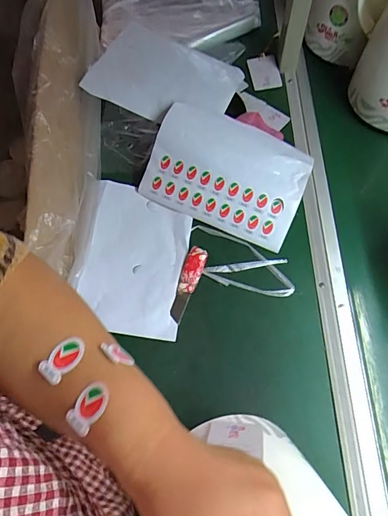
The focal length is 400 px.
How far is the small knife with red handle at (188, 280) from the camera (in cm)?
55.5
